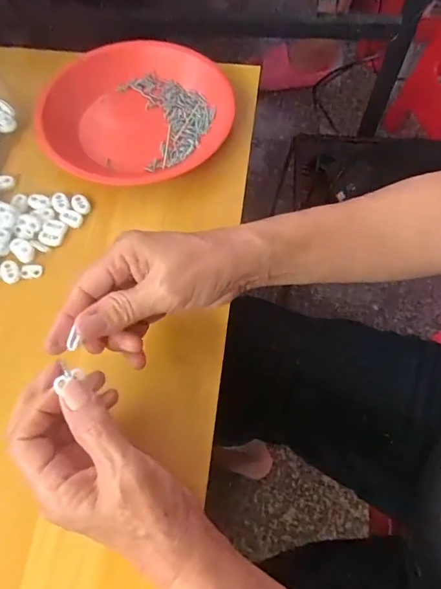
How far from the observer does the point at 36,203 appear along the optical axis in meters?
0.414

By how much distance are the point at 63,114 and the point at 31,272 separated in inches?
6.98

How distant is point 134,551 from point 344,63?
121.7cm

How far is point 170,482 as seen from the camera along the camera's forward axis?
259 millimetres

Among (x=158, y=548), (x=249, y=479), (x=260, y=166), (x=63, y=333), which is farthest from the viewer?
(x=260, y=166)

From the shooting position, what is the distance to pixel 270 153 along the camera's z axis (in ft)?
3.820

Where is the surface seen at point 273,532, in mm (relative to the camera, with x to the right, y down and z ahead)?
(93, 415, 765)

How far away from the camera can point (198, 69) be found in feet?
1.529

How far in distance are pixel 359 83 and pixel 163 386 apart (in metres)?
1.101

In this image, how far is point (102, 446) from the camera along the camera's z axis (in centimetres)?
24.3

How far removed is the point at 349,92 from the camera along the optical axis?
3.908 feet

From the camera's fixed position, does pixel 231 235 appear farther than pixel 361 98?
No

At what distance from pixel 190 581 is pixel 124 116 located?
42.9cm

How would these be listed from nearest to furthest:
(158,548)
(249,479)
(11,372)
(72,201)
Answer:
(158,548) < (11,372) < (72,201) < (249,479)

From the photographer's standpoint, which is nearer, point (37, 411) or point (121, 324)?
point (37, 411)

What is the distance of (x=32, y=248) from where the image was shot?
38.5 cm

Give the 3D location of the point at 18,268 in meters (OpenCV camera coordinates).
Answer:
(-0.178, -0.023, 0.386)

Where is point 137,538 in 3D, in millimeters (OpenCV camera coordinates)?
(-46, 133, 240)

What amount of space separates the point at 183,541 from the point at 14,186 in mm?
354

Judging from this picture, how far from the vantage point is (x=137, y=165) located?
1.440ft

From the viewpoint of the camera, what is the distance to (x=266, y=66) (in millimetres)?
1157

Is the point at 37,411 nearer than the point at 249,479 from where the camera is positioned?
Yes

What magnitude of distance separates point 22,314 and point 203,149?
0.227 meters
